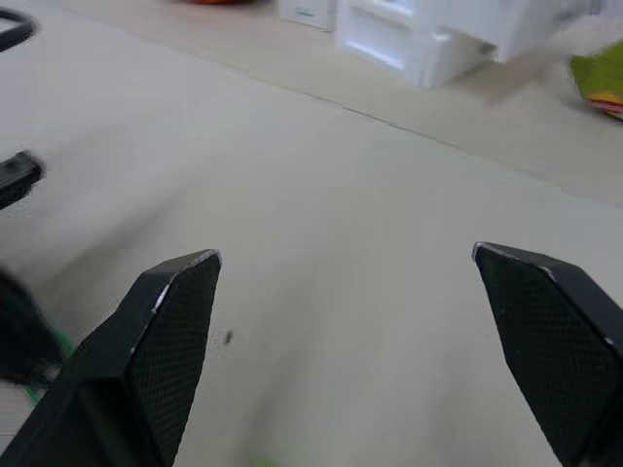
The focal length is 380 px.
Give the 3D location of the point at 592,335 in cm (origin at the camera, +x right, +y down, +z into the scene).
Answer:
(4.5, 1.7, 6.0)

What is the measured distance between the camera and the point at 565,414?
0.069 meters

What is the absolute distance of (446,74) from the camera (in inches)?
14.24

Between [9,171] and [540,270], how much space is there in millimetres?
200

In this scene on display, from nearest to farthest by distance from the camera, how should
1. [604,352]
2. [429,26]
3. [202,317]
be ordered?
[604,352] → [202,317] → [429,26]

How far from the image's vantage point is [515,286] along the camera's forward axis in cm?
8.2

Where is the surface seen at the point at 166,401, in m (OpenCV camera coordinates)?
(-0.026, 0.030, 0.067)

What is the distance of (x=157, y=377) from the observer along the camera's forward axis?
0.064 meters

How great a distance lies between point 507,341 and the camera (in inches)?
3.50

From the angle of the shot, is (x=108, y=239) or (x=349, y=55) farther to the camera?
(x=349, y=55)

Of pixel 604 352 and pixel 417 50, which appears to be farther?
pixel 417 50

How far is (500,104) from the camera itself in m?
0.346

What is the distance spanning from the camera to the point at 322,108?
0.330 meters

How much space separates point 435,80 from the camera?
0.355 metres

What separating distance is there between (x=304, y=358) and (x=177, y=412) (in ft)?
0.306

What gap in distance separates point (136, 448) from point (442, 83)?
385mm

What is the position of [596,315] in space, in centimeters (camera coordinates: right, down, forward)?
(4.7, 1.4, 6.2)

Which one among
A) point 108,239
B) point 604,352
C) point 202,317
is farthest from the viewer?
point 108,239

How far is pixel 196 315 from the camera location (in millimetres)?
84

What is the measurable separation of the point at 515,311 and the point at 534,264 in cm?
1.4

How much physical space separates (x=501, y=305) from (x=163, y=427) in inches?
3.04

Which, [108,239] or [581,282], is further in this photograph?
[108,239]

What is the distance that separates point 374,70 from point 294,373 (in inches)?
13.02
